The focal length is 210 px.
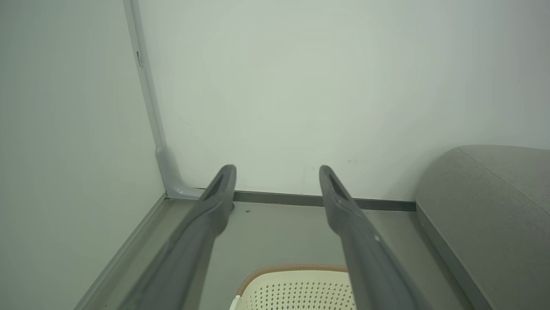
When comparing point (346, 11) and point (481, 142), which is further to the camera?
point (481, 142)

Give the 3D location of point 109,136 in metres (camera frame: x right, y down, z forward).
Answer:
(-0.393, -0.066, 0.483)

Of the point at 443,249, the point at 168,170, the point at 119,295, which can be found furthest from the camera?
the point at 168,170

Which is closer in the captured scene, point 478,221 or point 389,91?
point 478,221

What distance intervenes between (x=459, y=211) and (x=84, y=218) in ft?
2.984

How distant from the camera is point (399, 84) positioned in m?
0.585

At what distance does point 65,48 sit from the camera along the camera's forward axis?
35.7cm

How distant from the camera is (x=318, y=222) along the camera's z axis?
30.11 inches

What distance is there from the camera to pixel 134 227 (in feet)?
1.964

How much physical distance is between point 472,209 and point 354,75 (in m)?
0.460

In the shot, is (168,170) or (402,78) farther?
(168,170)

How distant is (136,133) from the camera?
57.6cm

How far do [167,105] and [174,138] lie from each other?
0.112m

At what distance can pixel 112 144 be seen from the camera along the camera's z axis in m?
0.494

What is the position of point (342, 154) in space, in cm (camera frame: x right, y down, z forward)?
(22.9, -3.3, 71.4)

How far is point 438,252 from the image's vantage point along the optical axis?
0.618 meters

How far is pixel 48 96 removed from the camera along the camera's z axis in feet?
1.110

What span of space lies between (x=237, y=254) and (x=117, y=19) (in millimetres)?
691

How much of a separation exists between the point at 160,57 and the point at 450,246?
3.156 ft

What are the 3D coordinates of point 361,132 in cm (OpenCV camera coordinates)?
(27.6, -10.3, 66.7)

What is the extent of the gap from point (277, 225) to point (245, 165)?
0.243m

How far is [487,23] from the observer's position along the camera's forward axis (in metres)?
0.488

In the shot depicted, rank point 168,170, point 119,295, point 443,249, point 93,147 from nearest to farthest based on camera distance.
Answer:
point 93,147
point 119,295
point 443,249
point 168,170
